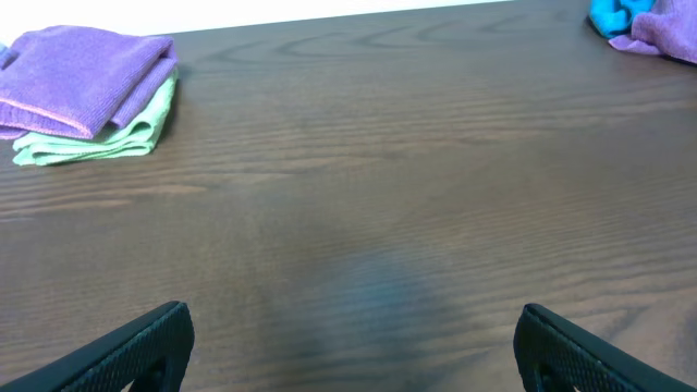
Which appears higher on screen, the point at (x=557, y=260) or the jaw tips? The point at (x=557, y=260)
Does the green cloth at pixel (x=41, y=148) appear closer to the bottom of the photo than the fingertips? No
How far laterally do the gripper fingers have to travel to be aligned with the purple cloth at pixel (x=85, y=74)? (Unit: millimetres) Left by 250 mm
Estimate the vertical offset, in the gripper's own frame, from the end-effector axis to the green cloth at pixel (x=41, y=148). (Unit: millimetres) Down by 26 mm
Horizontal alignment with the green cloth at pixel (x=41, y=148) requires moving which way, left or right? Left
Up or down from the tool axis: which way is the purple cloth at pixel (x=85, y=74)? Up
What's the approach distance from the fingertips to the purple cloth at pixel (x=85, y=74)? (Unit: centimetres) Roughly 27.5 cm
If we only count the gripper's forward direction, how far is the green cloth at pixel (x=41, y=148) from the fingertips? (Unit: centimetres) Roughly 22.7 cm
